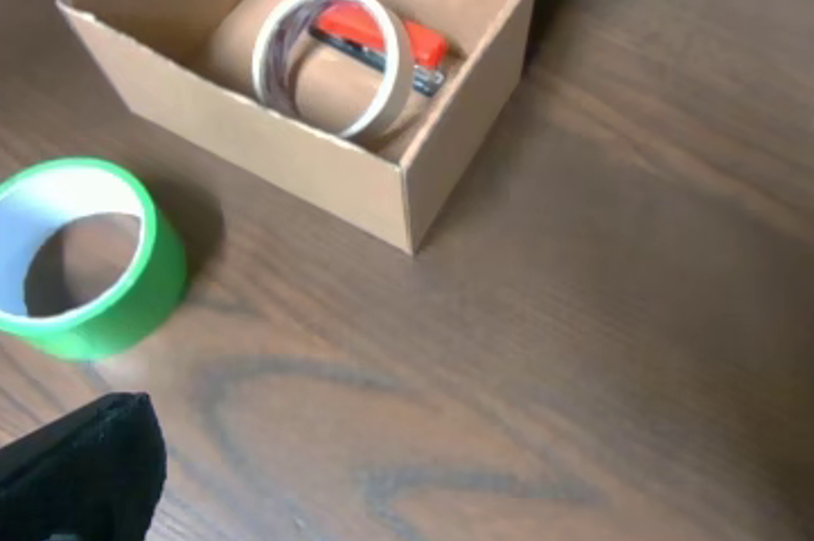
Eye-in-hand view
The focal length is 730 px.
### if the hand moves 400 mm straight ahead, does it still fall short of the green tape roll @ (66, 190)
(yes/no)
no

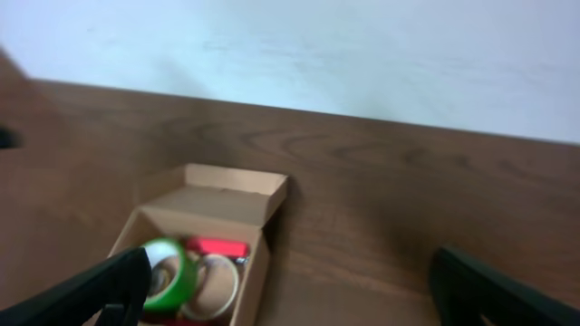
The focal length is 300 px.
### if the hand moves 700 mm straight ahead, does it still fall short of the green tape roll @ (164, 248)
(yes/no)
no

